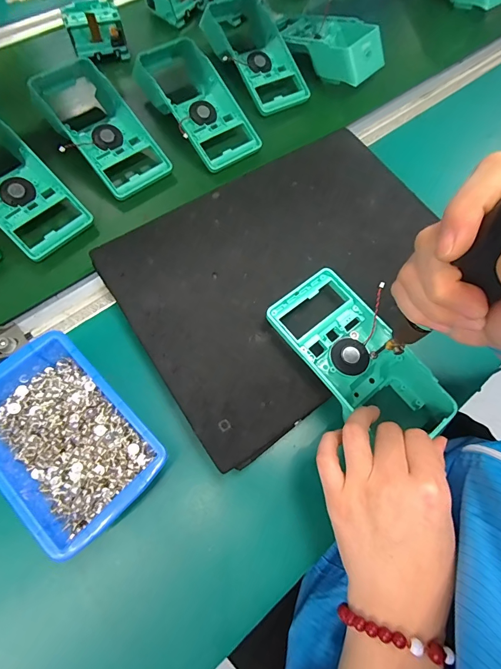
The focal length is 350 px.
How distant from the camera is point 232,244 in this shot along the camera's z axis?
359 millimetres

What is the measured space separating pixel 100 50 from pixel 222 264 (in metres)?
0.397

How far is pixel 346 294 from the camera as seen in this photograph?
0.324 metres

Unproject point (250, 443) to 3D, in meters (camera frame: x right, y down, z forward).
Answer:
(0.000, 0.090, 0.288)

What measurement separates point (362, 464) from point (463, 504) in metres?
0.075

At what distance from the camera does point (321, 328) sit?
0.314 meters

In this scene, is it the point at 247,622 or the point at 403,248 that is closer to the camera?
the point at 247,622

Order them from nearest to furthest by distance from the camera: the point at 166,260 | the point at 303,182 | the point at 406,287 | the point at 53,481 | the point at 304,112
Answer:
the point at 406,287
the point at 53,481
the point at 166,260
the point at 303,182
the point at 304,112

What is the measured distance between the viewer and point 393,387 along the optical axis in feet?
1.123

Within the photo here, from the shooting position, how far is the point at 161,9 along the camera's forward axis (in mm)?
522

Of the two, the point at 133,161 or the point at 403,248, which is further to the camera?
the point at 133,161

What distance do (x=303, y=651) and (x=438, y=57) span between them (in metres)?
0.853

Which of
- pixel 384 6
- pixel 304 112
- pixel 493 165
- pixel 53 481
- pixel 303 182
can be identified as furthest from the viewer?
pixel 384 6

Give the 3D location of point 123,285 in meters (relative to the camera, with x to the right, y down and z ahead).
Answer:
(-0.122, -0.047, 0.333)

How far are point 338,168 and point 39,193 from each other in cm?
33.8

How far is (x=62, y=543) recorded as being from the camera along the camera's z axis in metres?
0.240

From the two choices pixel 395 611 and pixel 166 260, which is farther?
pixel 166 260

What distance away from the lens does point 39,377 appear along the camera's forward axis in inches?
11.75

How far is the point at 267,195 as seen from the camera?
38.2cm

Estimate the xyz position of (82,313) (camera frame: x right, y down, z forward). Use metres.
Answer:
(-0.171, -0.021, 0.351)

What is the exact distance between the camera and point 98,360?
0.334 meters

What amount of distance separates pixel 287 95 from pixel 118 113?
0.226 metres

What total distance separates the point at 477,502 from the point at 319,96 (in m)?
0.533
